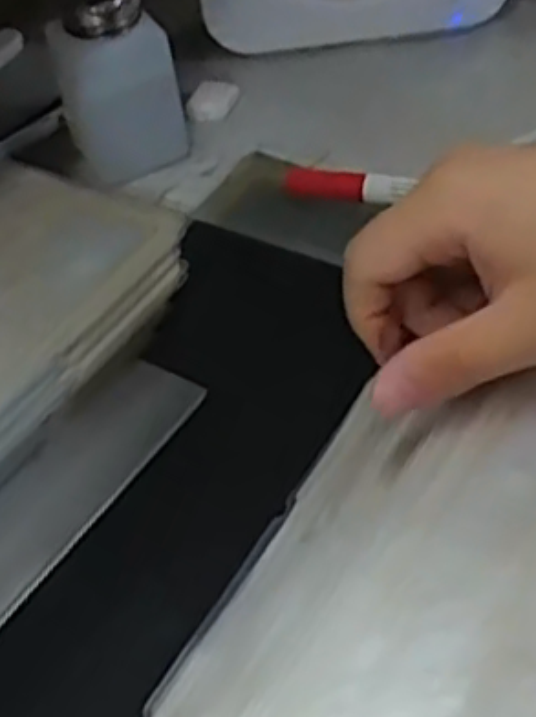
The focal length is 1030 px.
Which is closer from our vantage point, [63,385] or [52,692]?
[63,385]

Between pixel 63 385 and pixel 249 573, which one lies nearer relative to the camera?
pixel 249 573

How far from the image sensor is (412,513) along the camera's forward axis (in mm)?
348

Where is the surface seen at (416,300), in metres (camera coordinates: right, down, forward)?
(0.053, -0.021, 0.367)

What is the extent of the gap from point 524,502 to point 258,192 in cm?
25.2

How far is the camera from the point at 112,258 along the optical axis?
0.45 meters

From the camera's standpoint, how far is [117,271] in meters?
0.44

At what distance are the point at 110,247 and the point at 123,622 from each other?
8.03 inches

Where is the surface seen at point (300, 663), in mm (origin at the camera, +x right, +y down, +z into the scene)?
(10, 89, 322)

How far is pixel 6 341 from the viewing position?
421 mm

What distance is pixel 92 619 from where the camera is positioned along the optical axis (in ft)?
1.79

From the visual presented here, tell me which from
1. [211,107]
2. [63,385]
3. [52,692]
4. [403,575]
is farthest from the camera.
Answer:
[211,107]

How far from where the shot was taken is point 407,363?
337mm

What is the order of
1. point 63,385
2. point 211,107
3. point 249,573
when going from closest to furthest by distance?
point 249,573
point 63,385
point 211,107

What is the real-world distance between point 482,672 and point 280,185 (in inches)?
11.66

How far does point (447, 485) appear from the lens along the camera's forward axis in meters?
0.35

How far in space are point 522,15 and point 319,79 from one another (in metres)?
0.14

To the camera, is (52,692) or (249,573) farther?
(52,692)

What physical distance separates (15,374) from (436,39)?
360mm

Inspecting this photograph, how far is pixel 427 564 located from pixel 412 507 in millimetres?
23

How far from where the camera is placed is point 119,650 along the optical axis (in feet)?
1.79

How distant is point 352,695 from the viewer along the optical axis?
30.4cm

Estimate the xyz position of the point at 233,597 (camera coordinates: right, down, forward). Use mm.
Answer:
(-11, 80, 368)
